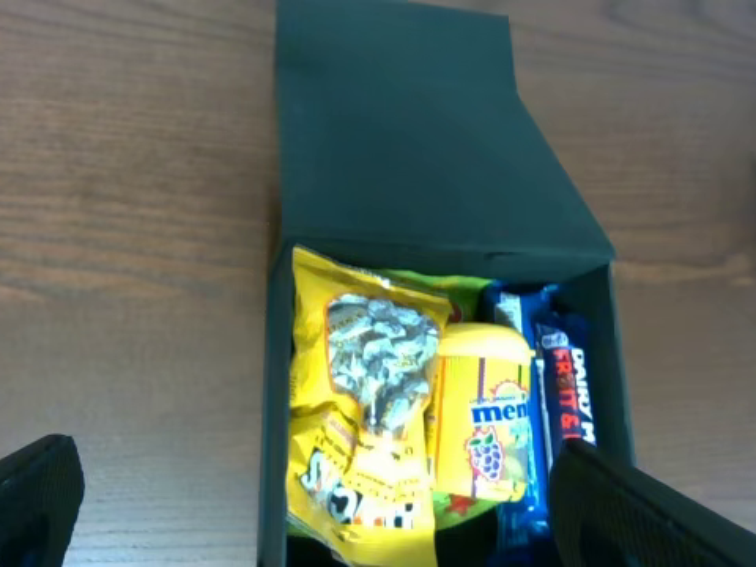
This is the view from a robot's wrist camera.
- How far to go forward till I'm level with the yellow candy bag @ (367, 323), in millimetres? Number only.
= 163
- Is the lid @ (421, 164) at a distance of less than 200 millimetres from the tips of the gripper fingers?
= No.
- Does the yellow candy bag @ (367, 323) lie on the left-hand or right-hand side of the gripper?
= right
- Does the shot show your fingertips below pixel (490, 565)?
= No.
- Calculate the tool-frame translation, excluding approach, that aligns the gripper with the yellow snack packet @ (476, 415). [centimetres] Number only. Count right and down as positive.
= (+8.8, +11.0)
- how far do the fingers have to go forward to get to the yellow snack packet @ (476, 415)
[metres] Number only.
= 0.144
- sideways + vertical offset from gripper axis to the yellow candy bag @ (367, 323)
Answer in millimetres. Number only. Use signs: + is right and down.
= (+30, +65)
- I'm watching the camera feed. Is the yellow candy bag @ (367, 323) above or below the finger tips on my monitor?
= Above.
